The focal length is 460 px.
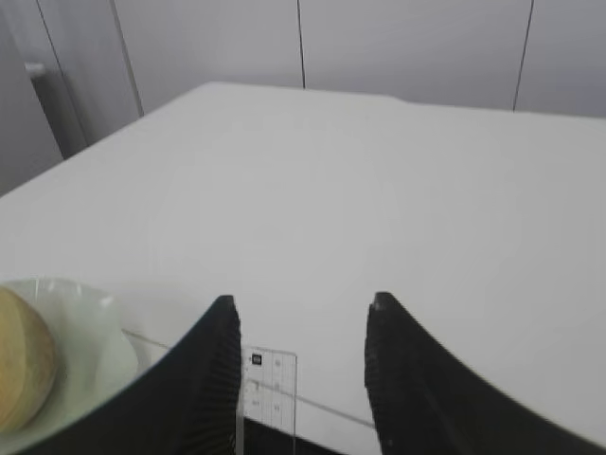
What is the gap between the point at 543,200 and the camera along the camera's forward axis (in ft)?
1.725

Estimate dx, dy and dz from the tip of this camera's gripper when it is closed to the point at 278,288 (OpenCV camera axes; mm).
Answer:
(-24, 50, 322)

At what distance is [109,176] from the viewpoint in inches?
26.37

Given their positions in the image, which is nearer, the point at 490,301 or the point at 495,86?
the point at 490,301

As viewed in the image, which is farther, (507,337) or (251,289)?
(251,289)

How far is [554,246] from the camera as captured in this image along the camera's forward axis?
0.459 meters

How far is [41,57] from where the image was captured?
1.373 meters

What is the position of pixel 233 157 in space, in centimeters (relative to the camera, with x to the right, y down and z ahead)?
(-10.6, -7.7, 68.7)

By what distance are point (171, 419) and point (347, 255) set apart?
1.353 feet

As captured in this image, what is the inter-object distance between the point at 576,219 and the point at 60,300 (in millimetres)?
502

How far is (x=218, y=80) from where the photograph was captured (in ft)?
3.364

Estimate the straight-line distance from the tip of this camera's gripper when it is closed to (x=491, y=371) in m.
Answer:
0.285

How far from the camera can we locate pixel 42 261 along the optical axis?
51.3 centimetres

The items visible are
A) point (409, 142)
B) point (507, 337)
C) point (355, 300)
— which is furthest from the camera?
point (409, 142)

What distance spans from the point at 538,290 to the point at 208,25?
811 millimetres

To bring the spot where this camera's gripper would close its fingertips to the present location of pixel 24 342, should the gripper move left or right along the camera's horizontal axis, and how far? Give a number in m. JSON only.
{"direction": "left", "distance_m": 0.201}

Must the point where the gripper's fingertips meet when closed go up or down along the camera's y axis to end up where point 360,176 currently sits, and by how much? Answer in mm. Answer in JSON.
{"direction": "up", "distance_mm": 68}

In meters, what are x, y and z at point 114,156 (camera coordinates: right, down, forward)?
(-0.296, -0.082, 0.724)

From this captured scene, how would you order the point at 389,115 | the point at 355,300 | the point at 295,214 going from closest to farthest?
the point at 355,300 < the point at 295,214 < the point at 389,115

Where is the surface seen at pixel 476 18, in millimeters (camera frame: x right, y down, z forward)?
(279, -310, 761)

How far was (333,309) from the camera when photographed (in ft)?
1.360

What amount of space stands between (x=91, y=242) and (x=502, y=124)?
23.09 inches

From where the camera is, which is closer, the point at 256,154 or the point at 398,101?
the point at 256,154

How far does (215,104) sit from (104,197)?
1.090ft

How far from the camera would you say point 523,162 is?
0.599 meters

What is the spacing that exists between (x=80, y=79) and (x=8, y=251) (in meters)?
0.942

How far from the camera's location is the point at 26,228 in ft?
1.874
